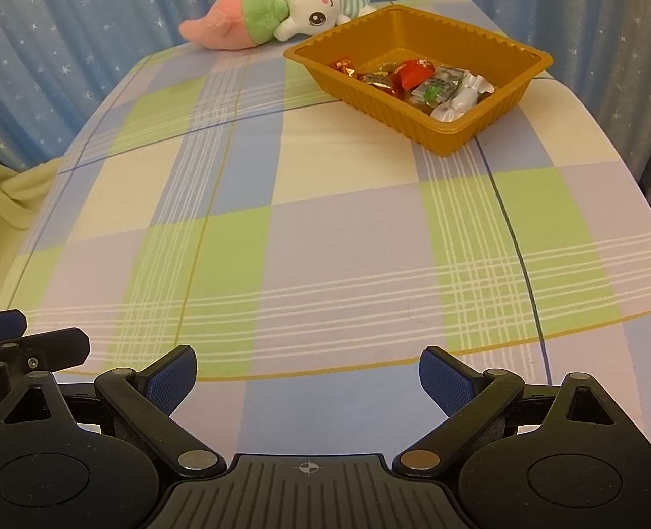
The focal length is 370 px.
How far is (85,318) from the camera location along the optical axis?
0.342 metres

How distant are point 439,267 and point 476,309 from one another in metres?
0.048

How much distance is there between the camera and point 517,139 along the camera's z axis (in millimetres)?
363

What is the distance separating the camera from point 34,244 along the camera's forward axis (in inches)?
17.28

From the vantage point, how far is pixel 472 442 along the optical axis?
2.49 inches

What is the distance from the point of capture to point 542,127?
0.367 meters

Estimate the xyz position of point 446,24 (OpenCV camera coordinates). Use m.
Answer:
(0.168, -0.323, 0.421)

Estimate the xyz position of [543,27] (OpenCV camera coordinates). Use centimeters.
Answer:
(59.2, -62.8, 74.4)

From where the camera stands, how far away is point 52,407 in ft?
0.201

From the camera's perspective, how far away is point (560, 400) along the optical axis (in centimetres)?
7.0

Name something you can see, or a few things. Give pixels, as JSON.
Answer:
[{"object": "orange plastic tray", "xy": [476, 126]}]

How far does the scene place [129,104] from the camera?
24.10 inches

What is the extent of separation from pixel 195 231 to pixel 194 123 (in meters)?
0.221

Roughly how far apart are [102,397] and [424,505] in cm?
7.3

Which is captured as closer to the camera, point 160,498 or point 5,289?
point 160,498

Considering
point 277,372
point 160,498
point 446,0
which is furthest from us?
point 446,0

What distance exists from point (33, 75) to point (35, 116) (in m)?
0.154
